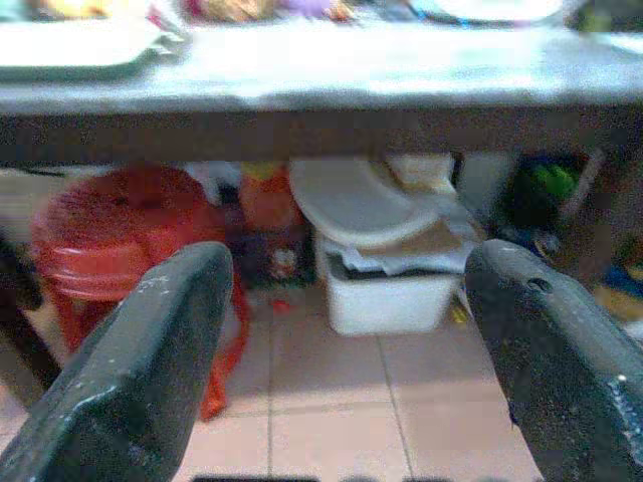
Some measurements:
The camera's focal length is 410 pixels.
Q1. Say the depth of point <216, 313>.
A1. approximately 91 millimeters

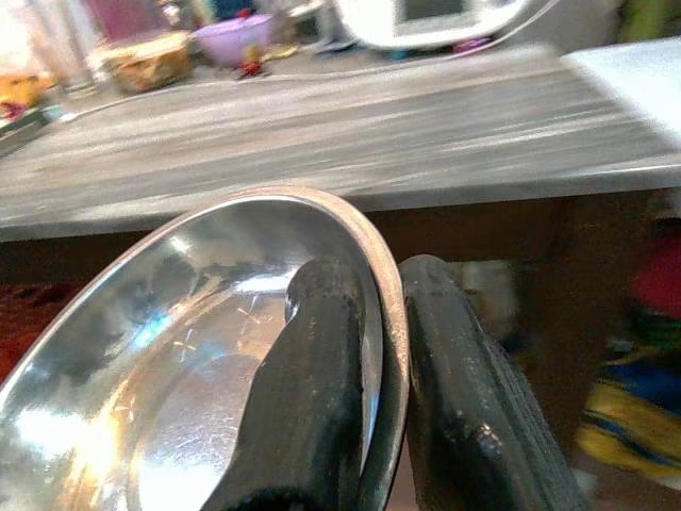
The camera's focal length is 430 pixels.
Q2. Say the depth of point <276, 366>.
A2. approximately 65 millimeters

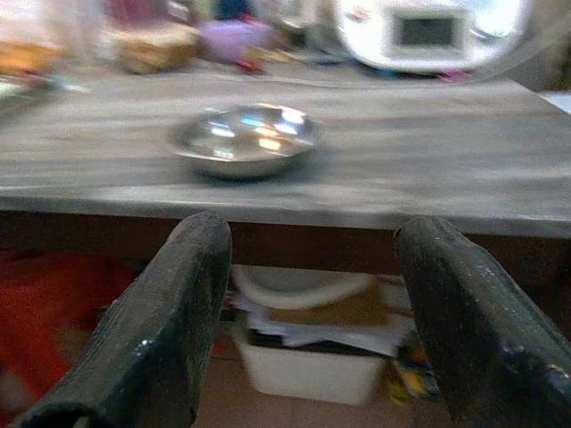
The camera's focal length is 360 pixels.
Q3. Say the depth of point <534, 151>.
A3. approximately 338 millimeters

